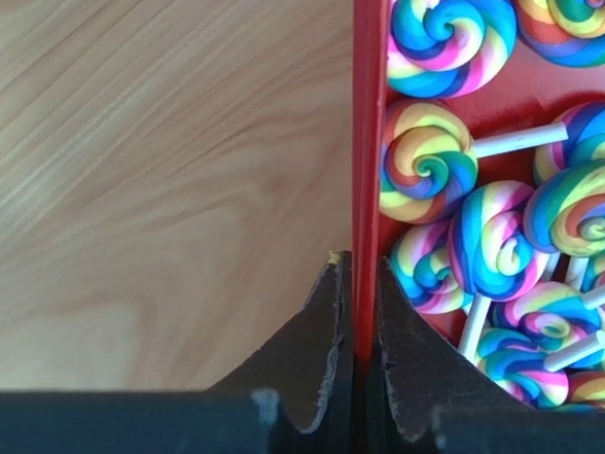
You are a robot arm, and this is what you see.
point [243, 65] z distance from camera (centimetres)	16.8
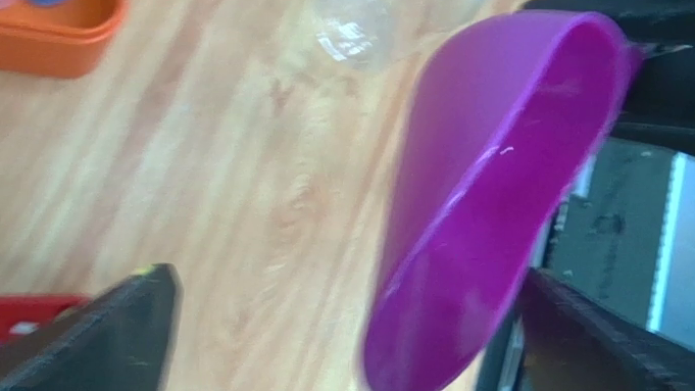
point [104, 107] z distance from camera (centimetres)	35.4
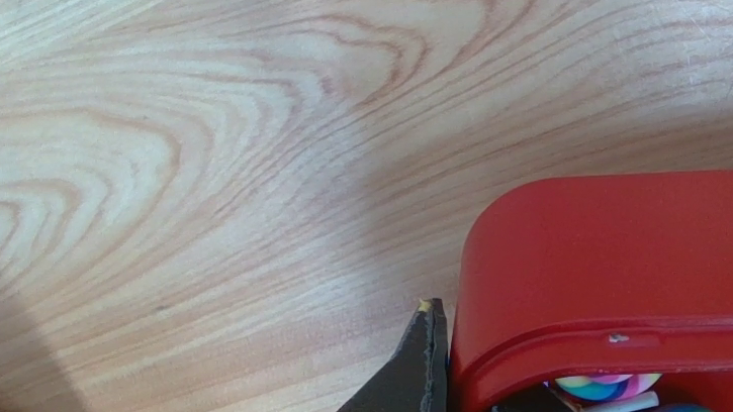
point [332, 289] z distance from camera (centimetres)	19.2
